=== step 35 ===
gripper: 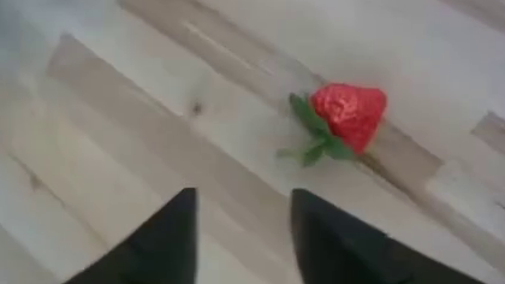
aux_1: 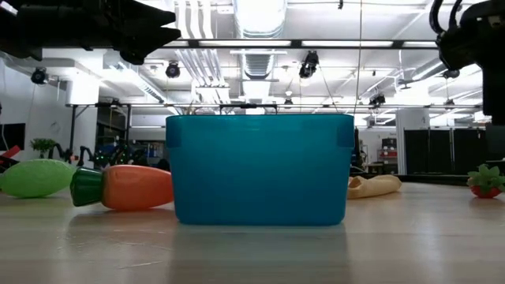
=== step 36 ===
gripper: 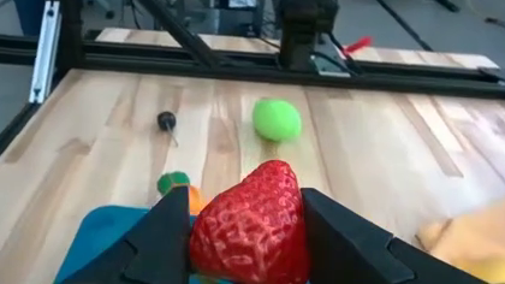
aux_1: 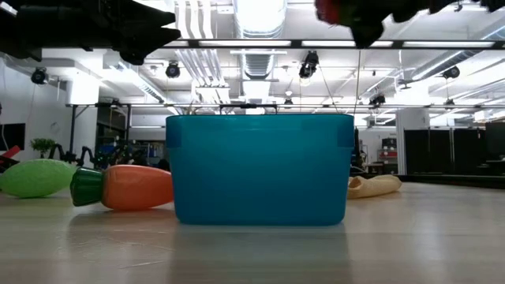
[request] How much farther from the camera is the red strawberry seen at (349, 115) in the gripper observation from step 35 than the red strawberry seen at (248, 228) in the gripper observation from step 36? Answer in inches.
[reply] 2.9 inches.
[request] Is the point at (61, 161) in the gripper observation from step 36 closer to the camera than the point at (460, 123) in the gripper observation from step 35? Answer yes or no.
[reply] No.
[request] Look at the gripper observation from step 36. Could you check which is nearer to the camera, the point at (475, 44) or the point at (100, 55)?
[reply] The point at (100, 55).
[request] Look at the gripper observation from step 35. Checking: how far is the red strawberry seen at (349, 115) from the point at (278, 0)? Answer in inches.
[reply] ~2.7 inches.
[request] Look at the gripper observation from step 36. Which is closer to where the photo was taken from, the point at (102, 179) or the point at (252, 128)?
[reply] The point at (102, 179).
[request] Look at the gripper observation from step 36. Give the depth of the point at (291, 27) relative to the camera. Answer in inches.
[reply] ~23.3 inches.
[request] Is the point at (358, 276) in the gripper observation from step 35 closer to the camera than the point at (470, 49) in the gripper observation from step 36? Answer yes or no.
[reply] Yes.
